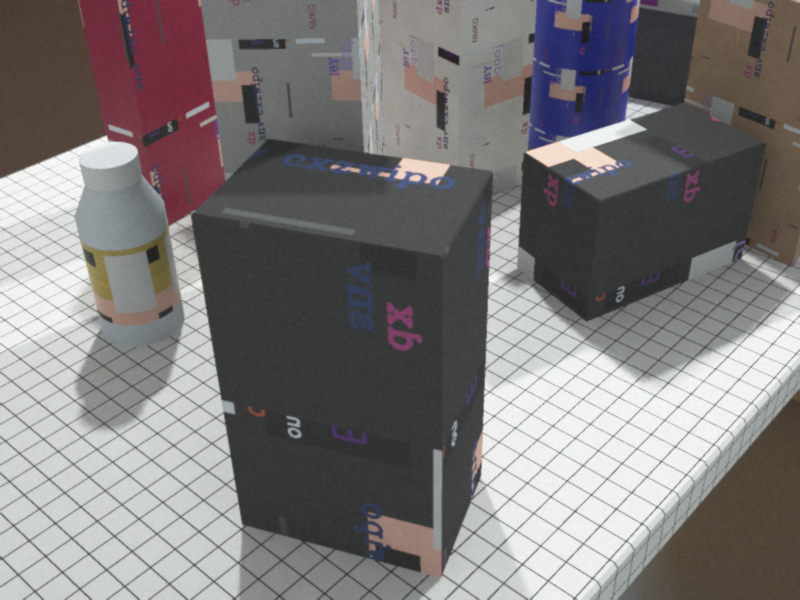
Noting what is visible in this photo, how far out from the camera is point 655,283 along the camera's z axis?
1.910ft

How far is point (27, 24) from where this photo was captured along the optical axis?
10.940ft

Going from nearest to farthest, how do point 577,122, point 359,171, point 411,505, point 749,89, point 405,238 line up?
point 405,238 < point 359,171 < point 411,505 < point 749,89 < point 577,122

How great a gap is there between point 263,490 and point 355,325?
0.365 feet

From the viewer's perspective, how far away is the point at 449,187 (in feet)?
1.197

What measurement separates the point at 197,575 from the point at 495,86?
0.364 m

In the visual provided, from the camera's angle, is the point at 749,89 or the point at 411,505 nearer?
the point at 411,505

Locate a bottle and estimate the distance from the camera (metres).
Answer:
[127, 248], 0.520 metres

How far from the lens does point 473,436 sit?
0.433 meters

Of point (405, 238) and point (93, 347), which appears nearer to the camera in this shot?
point (405, 238)

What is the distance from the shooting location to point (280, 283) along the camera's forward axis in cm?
35.8

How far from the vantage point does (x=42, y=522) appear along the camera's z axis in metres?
0.452

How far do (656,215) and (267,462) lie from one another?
0.266 meters

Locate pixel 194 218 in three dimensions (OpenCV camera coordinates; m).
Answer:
(-0.073, -0.029, 0.354)

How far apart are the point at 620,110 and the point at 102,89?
13.90 inches

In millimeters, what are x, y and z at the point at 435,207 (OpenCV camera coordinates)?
(13, -33, 353)

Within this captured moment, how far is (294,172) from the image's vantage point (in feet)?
1.236

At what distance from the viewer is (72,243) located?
64.8cm
